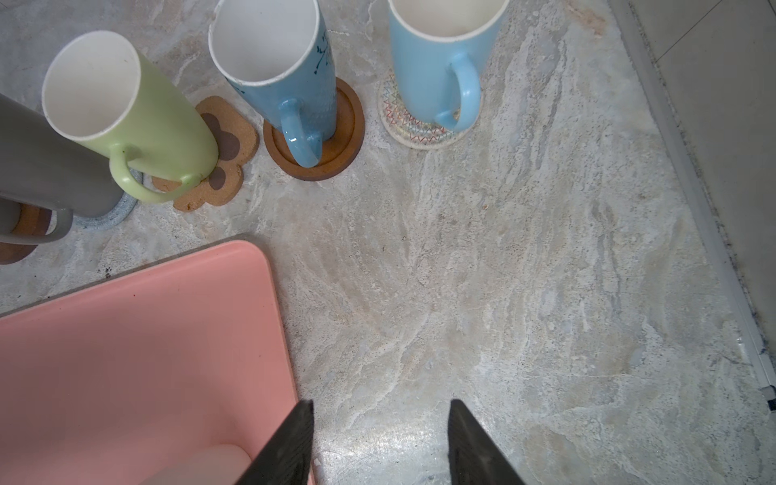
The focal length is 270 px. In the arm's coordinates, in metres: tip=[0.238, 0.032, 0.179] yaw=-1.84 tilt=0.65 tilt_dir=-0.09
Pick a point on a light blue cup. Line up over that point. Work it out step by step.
Light blue cup: pixel (437, 63)
Spot straight below the gripper: (394, 349)
Offset right in the picture ≈ 0.037 m
Offset up in the picture ≈ 0.195 m
Picture right, in the arm's axes = (cos(yaw), sin(yaw)) = (cos(-1.84), sin(-1.84)) = (-0.266, -0.964)
Picture up, in the arm's axes = (-sin(yaw), cos(yaw)) = (0.964, -0.266)
Move = offset right × picture right + offset up × picture up = 0.037 × (-0.266, -0.964) + 0.195 × (0.964, -0.266) = (0.178, -0.088) m
Target = tip + move = (0.238, 0.032) + (0.178, -0.088) = (0.416, -0.056) m
Length of the move = √(0.178² + (-0.088)²) = 0.199 m
Lined up already (within 0.02 m)? 0.199 ≥ 0.02, so no
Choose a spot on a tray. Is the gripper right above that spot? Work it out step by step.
Tray: pixel (125, 336)
Spot straight below the gripper: (394, 349)
Offset right in the picture ≈ -0.289 m
Offset up in the picture ≈ 0.012 m
Picture right, in the arm's axes = (cos(yaw), sin(yaw)) = (cos(-1.84), sin(-1.84)) = (-0.266, -0.964)
Picture up, in the arm's axes = (-sin(yaw), cos(yaw)) = (0.964, -0.266)
Move = offset right × picture right + offset up × picture up = -0.289 × (-0.266, -0.964) + 0.012 × (0.964, -0.266) = (0.088, 0.275) m
Target = tip + move = (0.238, 0.032) + (0.088, 0.275) = (0.326, 0.307) m
Length of the move = √(0.088² + 0.275²) = 0.289 m
Lined up (within 0.02 m)? 0.289 ≥ 0.02, so no
